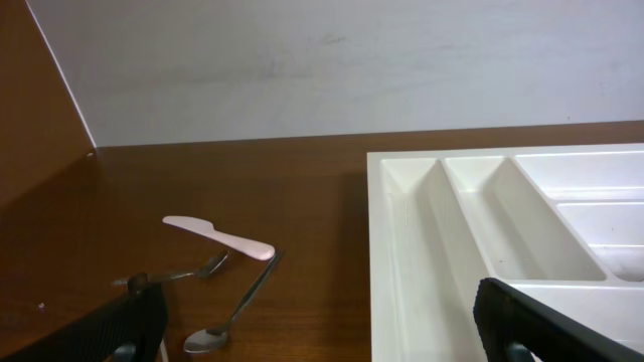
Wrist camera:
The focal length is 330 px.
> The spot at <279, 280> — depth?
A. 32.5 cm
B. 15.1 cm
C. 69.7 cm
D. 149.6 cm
A
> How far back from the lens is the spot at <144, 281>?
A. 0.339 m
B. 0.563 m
A
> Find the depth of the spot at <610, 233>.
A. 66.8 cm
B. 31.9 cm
B
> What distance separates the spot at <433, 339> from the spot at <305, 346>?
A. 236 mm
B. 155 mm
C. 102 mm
C
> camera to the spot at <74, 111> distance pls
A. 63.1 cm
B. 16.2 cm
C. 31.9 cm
A
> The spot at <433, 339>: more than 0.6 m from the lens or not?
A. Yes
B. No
B
